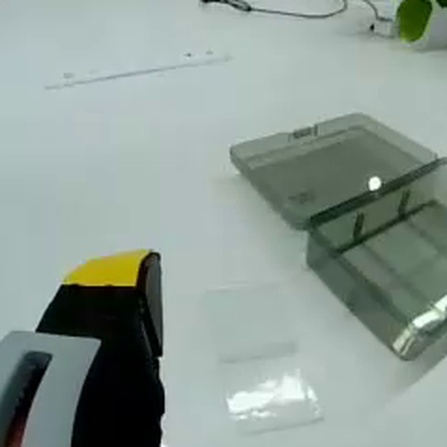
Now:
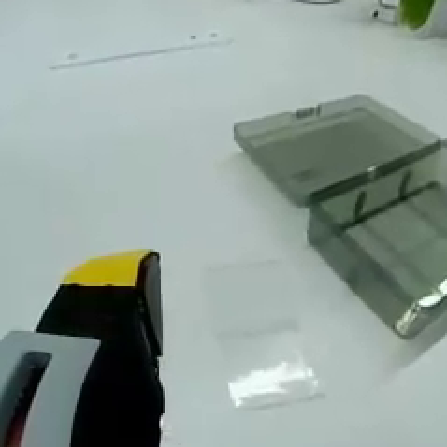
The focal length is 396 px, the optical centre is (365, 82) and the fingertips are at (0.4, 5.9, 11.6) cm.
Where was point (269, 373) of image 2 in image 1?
[268, 394]
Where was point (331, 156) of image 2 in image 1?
[329, 176]
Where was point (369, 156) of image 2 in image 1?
[367, 175]
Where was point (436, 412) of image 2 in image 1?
[436, 431]
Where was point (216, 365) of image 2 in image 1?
[215, 387]
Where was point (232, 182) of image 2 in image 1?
[229, 204]
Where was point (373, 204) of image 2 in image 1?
[372, 225]
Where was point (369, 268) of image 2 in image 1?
[368, 291]
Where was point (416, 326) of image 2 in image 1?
[416, 348]
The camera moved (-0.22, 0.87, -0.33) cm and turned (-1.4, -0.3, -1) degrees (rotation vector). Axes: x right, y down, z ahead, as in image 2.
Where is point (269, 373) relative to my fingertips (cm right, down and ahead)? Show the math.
Same point in image 1: (268, 394)
Lens distortion: too large to triangulate
Depth by eye ≈ 17.7 cm
Right of the camera ≈ -5.5 cm
Down from the camera ≈ 16.7 cm
Offset = (right, down, depth) - fingertips = (-5.5, 16.7, 17.7) - (0.4, 5.9, 11.6) = (-5.9, 10.8, 6.1) cm
Between the fingers? no
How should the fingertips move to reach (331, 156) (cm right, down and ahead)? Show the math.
Same point in image 1: (329, 176)
Lens distortion: small
Corrected for the turn = (329, 176) rotated by (1.4, 0.3, 1) degrees = (330, 165)
Disparity in y = 165 - 156 = 9 px, too small to triangulate
Depth by eye ≈ 34.0 cm
Right of the camera = (x - centre x) × depth / focal length = (331 - 365) × 34.0 / 396 = -2.9 cm
Down from the camera = (y - centre y) × depth / focal length = (156 - 82) × 34.0 / 396 = 6.4 cm
Offset = (right, down, depth) - fingertips = (-2.9, 6.4, 34.0) - (0.4, 5.9, 11.6) = (-3.3, 0.5, 22.4) cm
Between the fingers? no
